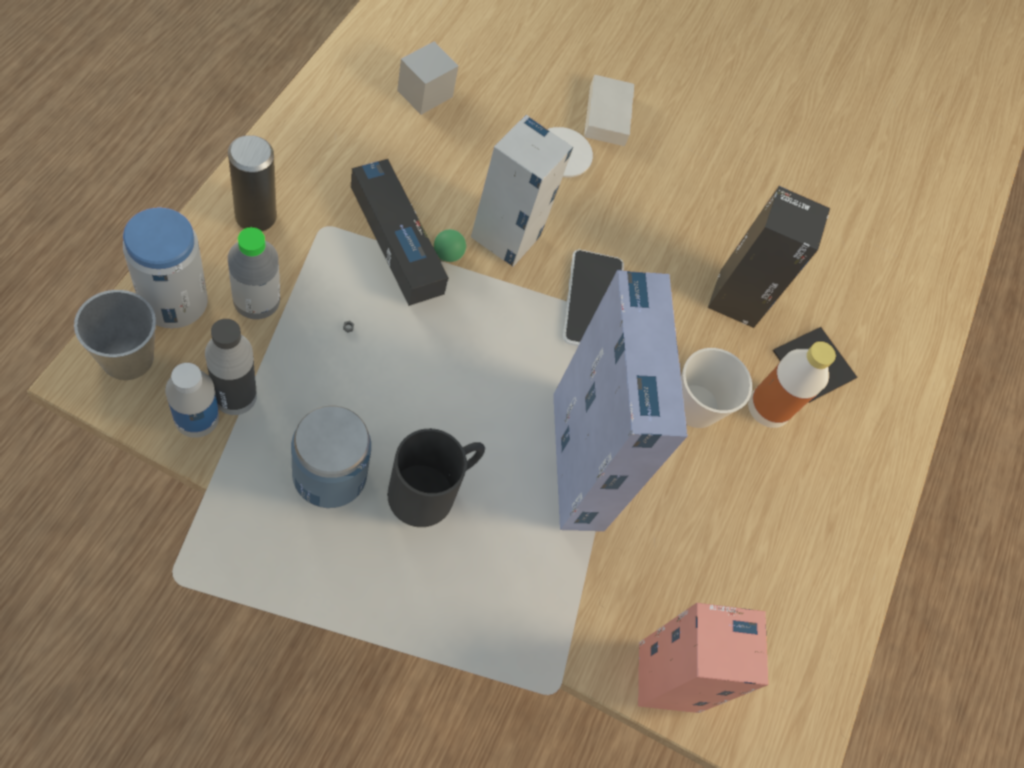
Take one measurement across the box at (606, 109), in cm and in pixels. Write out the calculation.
True span ≈ 6.3 cm
Edges: (588, 107), (631, 113)
Span in the image = √((631 − 588)² + (113 − 107)²) = 43 px
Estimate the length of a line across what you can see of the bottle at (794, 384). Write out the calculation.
True span ≈ 5.7 cm
Edges: (776, 366), (809, 399)
Span in the image = √((809 − 776)² + (399 − 366)²) = 47 px
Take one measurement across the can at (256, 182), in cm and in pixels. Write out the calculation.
True span ≈ 5.1 cm
Edges: (231, 184), (275, 182)
Span in the image = √((275 − 231)² + (184 − 182)²) = 44 px
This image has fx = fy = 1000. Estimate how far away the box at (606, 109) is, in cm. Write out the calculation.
Depth = focal length × true span / span in the image = 1000 × 6.3 / 43 = 146.5 cm
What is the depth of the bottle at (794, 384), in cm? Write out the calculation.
Depth = focal length × true span / span in the image = 1000 × 5.7 / 47 = 121.3 cm
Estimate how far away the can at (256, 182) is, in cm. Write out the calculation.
Depth = focal length × true span / span in the image = 1000 × 5.1 / 44 = 115.9 cm
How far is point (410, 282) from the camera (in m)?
1.239
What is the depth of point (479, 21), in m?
1.511
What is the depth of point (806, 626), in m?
1.183
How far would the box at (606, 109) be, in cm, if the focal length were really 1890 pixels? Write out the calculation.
Depth = focal length × true span / span in the image = 1890 × 6.3 / 43 = 276.9 cm
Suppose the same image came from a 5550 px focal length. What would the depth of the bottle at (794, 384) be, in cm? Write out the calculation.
Depth = focal length × true span / span in the image = 5550 × 5.7 / 47 = 673.1 cm
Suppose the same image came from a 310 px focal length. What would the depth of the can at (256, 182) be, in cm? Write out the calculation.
Depth = focal length × true span / span in the image = 310 × 5.1 / 44 = 35.9 cm
